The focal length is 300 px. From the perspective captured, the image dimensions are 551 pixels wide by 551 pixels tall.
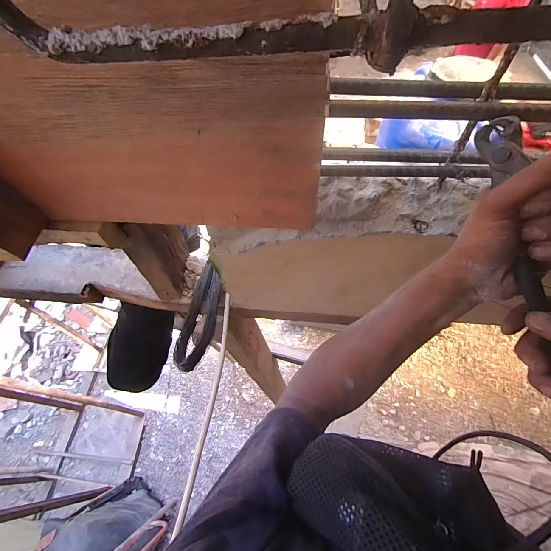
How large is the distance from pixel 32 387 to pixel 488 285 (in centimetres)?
198.2

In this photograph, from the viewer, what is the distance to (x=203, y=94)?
197 mm

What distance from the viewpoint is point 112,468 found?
2.270 m

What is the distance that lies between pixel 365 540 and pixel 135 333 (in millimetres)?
795

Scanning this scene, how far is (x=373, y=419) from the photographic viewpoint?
2.372 m

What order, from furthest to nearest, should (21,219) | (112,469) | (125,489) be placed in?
(112,469) → (125,489) → (21,219)

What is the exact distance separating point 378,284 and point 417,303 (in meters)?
0.149

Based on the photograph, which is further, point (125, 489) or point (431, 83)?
point (125, 489)

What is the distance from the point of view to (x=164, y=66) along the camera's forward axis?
18.1cm

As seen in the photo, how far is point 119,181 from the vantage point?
0.909ft

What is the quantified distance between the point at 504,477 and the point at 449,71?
2.143 m

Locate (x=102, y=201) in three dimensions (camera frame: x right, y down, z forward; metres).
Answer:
(-0.180, -0.078, 0.311)

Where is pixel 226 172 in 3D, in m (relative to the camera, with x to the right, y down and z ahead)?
(-0.043, -0.089, 0.260)

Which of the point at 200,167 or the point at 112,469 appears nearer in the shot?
the point at 200,167

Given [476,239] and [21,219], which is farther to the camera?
[21,219]

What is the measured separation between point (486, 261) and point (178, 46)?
0.843 feet

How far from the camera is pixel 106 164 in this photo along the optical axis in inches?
10.26

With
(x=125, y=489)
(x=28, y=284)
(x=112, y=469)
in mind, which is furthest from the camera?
(x=112, y=469)

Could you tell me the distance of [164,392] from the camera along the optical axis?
2567 millimetres

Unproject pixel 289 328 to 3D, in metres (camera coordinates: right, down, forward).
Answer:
(0.123, 0.473, 2.652)

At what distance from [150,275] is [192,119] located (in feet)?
1.105

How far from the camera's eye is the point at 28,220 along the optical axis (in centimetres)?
31.9

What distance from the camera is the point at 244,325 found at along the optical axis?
31.01 inches
